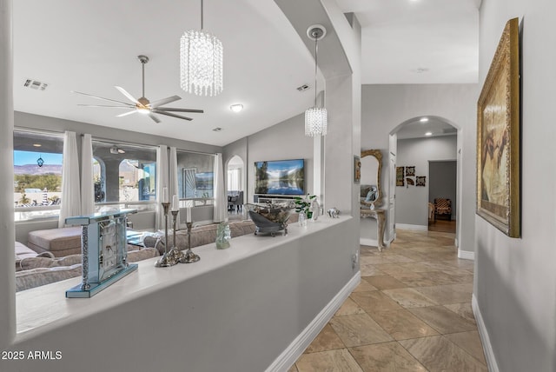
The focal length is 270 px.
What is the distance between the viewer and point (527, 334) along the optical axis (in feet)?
3.84

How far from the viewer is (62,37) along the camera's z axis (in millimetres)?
3205

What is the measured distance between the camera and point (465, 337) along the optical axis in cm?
224

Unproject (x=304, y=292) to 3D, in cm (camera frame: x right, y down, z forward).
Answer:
(20, 82, 204)

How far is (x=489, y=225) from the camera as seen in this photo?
6.73 ft

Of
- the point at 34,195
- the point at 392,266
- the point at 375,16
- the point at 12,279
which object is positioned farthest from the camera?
the point at 34,195

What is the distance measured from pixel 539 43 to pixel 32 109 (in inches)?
267

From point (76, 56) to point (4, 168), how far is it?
401cm

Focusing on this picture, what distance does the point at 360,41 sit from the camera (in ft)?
11.7

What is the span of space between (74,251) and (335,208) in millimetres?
4319

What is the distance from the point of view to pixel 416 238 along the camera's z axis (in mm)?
6191

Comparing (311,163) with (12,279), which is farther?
(311,163)

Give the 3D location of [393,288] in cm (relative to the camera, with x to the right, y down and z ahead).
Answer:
(142, 126, 325)

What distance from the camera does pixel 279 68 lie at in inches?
191

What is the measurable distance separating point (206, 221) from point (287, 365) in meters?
7.24

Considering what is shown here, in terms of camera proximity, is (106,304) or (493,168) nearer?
(106,304)

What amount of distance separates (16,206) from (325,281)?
584cm

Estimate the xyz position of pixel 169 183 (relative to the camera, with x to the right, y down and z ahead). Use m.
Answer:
(-3.07, -0.06, 7.54)

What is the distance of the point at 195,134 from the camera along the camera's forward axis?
769cm

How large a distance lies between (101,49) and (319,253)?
3815 millimetres

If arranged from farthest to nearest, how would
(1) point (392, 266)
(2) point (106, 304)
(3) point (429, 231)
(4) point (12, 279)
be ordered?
(3) point (429, 231) > (1) point (392, 266) > (2) point (106, 304) > (4) point (12, 279)

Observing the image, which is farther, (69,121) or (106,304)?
(69,121)

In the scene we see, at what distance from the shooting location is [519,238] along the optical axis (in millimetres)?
1312
